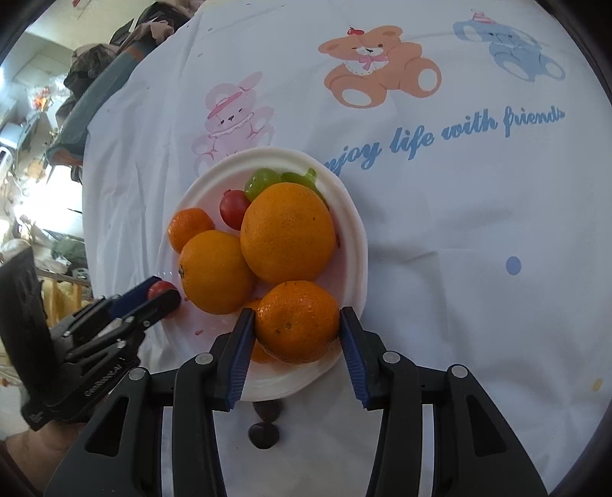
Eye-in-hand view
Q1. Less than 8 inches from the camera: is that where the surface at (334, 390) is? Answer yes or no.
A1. yes

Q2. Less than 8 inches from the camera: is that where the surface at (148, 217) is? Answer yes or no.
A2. no

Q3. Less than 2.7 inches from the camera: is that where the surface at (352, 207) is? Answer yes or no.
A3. no

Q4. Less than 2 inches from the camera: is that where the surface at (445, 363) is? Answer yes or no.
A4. no

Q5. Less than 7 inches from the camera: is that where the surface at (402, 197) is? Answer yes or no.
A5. yes

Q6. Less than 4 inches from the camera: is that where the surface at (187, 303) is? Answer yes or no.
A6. no

